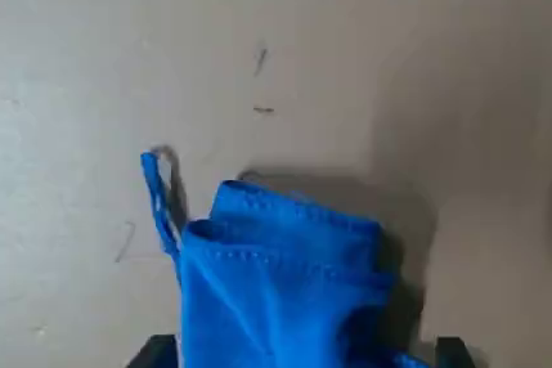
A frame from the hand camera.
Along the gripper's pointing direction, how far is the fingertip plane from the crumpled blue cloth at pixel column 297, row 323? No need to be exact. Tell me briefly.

Roughly 2 centimetres ahead of the tips.

